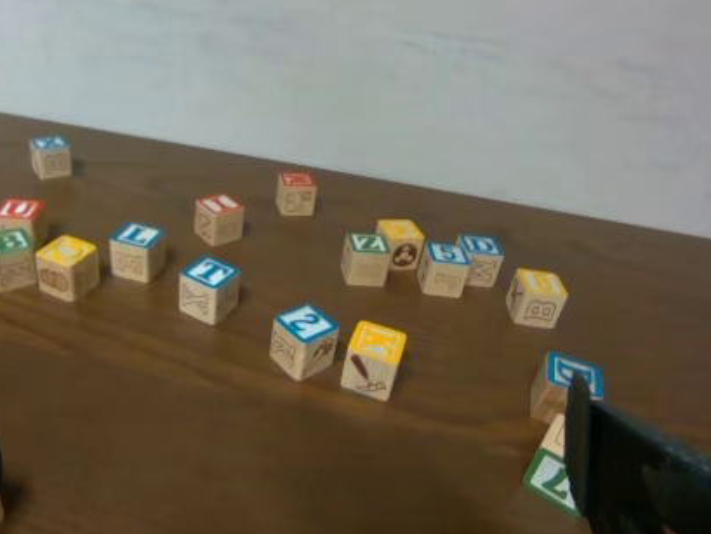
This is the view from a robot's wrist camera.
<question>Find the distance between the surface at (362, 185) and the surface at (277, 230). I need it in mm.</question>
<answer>roughly 143 millimeters</answer>
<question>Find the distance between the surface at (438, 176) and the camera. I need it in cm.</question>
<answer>Depth: 61.4 centimeters.</answer>
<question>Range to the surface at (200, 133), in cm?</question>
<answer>Approximately 60.6 centimeters.</answer>
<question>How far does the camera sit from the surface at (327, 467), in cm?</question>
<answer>Depth: 29.5 centimeters.</answer>
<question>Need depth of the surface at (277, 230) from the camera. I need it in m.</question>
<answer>0.491 meters from the camera.</answer>
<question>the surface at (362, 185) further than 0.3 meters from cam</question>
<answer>Yes</answer>
